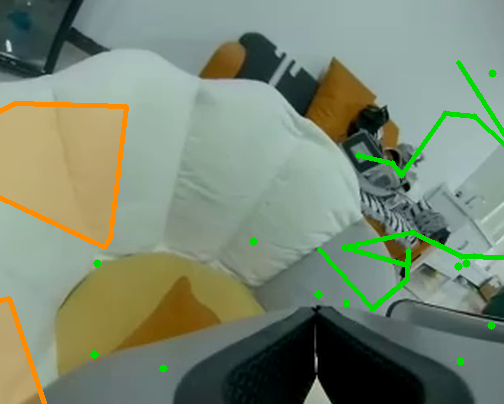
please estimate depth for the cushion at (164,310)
30.6 cm

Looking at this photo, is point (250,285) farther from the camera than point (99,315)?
yes

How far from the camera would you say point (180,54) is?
129.2 cm

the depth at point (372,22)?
113.1 cm

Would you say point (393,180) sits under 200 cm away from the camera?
yes

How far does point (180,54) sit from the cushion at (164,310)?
141.6 cm

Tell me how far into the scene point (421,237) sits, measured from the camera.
136.1 cm

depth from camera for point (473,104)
140.0 cm

